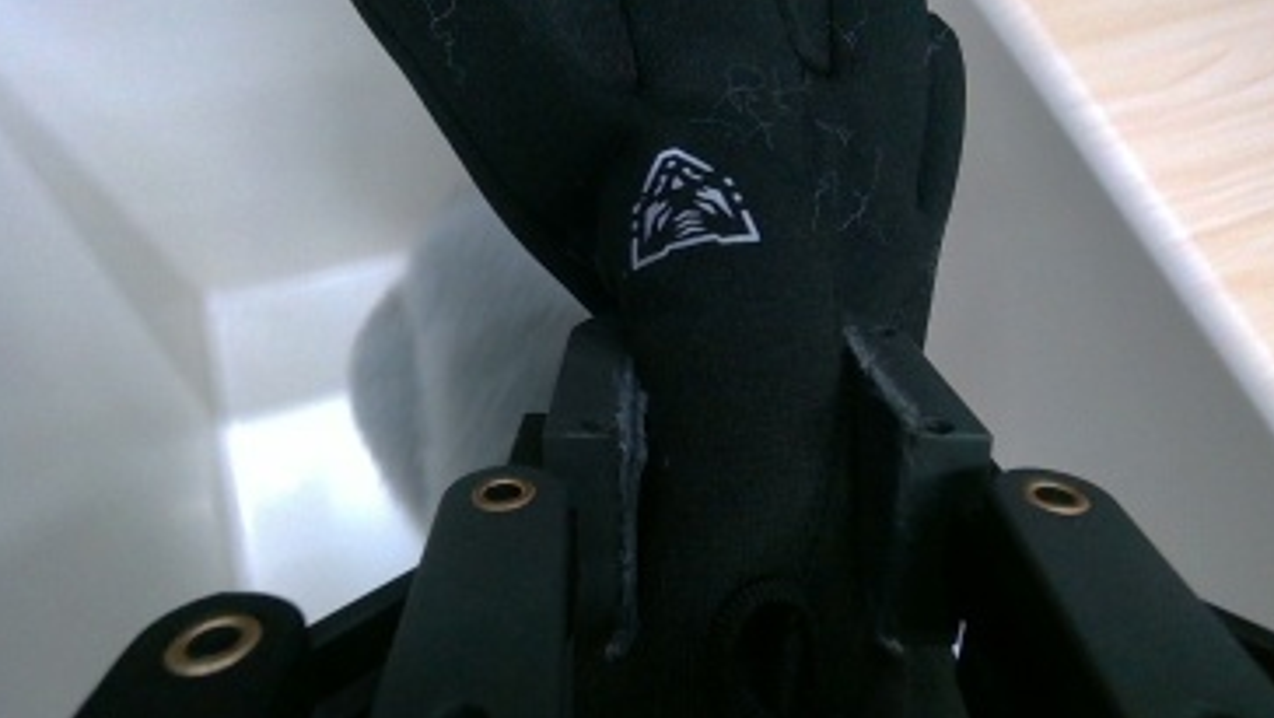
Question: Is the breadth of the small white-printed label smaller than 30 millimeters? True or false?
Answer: True

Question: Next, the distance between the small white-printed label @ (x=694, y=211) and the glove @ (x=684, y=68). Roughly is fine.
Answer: 29 millimeters

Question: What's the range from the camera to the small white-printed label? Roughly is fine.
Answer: 94 millimeters

